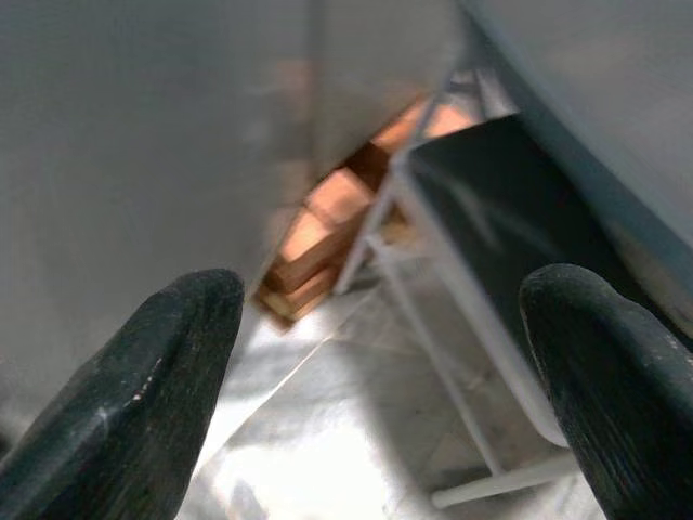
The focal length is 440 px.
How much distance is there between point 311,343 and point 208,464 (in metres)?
0.261

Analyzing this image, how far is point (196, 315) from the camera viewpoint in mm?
75

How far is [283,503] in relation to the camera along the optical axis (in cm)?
68.5

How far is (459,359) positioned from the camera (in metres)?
0.838

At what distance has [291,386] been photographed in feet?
2.563

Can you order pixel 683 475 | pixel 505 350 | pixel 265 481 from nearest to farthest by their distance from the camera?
1. pixel 683 475
2. pixel 505 350
3. pixel 265 481

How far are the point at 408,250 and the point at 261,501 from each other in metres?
0.543

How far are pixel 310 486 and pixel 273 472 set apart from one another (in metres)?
0.063

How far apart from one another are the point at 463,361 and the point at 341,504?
0.335m

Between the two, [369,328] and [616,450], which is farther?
[369,328]

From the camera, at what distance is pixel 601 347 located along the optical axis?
0.070 metres

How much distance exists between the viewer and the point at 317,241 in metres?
0.706

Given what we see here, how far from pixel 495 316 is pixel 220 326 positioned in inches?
15.14

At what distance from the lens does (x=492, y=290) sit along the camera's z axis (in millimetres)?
438

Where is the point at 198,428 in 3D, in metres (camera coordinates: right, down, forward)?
(-0.026, 0.031, 0.079)

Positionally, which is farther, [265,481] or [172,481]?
[265,481]

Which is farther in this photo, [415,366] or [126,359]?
[415,366]

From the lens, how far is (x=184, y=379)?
71 mm

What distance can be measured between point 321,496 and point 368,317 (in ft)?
1.051

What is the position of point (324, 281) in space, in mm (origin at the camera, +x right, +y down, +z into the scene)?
(-38, 51, 827)

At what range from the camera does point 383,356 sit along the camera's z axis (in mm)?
824

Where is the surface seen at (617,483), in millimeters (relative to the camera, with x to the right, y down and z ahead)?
(42, 36, 67)

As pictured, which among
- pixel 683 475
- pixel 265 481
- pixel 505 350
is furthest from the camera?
pixel 265 481
